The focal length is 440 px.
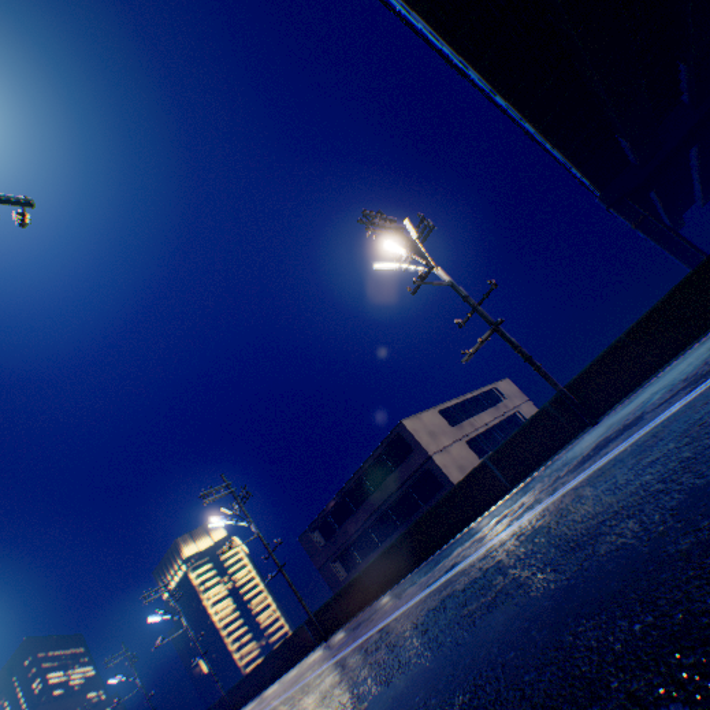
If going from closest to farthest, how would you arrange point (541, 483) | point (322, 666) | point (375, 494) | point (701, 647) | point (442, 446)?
point (701, 647), point (541, 483), point (322, 666), point (442, 446), point (375, 494)

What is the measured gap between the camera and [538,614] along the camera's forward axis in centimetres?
215

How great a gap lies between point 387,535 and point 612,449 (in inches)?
1132

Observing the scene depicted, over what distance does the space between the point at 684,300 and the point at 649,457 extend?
932 centimetres

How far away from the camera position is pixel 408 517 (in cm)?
2998

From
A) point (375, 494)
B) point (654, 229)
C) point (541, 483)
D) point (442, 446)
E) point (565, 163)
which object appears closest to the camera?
point (541, 483)

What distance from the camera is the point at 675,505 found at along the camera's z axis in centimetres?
205

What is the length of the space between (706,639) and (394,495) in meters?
30.1

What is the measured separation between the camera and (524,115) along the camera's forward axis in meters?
24.4

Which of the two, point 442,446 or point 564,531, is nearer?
point 564,531

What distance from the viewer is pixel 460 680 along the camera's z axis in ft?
7.10

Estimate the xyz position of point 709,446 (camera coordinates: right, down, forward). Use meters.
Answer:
(2.14, 0.56, 2.46)

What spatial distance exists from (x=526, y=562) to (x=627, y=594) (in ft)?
6.40

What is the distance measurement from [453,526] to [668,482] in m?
14.0

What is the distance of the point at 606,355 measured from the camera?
457 inches

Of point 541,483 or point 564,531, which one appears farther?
point 541,483

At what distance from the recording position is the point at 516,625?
225 cm

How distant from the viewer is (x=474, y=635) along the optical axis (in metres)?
2.70

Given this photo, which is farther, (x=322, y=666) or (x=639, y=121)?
(x=639, y=121)

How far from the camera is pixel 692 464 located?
241cm

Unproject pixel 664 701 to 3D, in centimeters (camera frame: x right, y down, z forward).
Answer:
(77, 86, 98)

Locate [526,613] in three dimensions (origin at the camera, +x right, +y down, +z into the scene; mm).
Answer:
(967, 1456, 2313)

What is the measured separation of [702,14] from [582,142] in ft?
28.2
